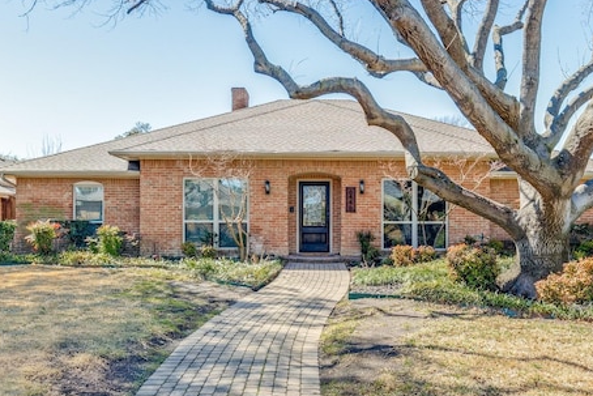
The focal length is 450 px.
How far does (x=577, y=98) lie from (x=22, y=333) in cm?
1038

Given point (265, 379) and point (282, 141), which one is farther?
point (282, 141)

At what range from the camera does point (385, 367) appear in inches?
185

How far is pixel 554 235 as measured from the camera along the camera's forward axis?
780 centimetres

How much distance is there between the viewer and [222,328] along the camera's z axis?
639cm

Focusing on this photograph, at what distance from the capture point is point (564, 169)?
7178 mm

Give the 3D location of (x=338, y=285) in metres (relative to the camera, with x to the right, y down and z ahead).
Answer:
(0.93, 1.91, 9.78)

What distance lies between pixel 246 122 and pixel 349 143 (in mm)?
4173

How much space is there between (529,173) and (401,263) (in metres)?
5.06

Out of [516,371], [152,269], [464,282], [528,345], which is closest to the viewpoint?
[516,371]

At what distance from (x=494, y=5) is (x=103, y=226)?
1128 centimetres

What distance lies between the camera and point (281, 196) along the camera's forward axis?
523 inches

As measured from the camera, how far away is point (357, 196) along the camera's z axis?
13.2 metres

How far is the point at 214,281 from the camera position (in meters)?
9.88

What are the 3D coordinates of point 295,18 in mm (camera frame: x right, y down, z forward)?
(-6, -3731, 9594)

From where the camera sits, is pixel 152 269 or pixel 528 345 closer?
pixel 528 345

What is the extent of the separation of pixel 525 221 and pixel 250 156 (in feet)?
24.9

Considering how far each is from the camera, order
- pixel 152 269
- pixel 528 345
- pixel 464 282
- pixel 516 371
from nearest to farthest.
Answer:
pixel 516 371 < pixel 528 345 < pixel 464 282 < pixel 152 269

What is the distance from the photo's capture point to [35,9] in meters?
8.11

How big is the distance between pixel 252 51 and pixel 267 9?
2734mm

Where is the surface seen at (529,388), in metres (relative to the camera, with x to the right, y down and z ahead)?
(2.16, 1.77, 4.08)

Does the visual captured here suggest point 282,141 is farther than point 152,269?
Yes

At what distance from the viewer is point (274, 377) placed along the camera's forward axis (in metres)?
4.59
